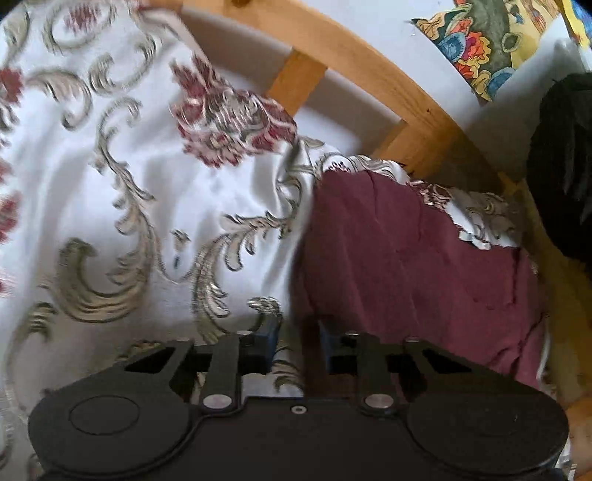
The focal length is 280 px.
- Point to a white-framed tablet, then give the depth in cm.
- I can't find the white-framed tablet in this picture.
- Tell me the distance from the viewpoint to point (181, 254). Use cm. No need to be exact. Use a full sentence.
- In this image, the depth of point (181, 254) is roughly 17 centimetres.
